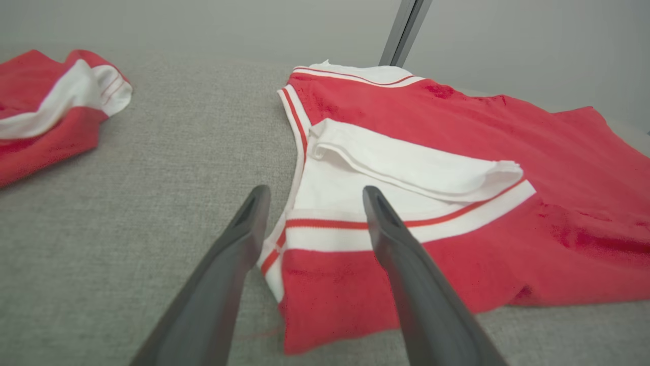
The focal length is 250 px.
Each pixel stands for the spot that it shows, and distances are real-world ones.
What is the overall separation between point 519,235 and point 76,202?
247mm

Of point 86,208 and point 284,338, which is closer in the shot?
point 284,338

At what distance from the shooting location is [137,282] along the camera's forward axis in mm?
102

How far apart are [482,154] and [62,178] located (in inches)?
11.24

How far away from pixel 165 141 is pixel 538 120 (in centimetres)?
37.1

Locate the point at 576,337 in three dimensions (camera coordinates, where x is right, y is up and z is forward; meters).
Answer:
(0.128, -0.082, 0.119)

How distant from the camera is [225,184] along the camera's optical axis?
0.143m

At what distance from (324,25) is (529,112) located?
407 millimetres

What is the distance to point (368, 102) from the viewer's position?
0.768ft

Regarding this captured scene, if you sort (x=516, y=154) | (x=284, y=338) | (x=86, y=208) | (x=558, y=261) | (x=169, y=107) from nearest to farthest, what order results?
(x=284, y=338) < (x=86, y=208) < (x=558, y=261) < (x=169, y=107) < (x=516, y=154)

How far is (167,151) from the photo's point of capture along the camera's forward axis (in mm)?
153

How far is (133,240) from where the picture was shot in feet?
0.372

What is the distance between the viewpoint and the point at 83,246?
0.107m

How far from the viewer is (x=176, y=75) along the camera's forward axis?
0.221m

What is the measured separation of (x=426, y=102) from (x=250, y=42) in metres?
0.428

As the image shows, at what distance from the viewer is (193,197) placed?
0.134 meters

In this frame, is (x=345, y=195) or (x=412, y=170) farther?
(x=412, y=170)

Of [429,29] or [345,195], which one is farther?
[429,29]

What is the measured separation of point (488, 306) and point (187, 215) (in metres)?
0.156

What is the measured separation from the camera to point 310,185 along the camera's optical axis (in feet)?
0.471

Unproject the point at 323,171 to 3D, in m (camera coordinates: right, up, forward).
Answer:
(-0.001, 0.003, 0.153)

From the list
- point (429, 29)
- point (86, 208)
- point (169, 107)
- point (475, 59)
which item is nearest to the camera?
point (86, 208)

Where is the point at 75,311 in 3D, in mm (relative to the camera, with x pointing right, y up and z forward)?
(-97, -52, 91)
